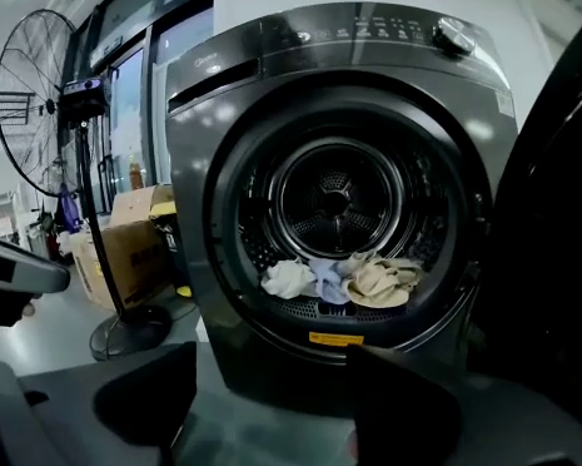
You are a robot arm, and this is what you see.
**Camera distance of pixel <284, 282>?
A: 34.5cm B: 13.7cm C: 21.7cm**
A

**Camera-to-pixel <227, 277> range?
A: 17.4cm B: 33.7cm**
B

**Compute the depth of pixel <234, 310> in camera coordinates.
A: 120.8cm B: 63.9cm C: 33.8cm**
C

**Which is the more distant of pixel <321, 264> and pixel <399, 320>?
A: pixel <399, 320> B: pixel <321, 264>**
B

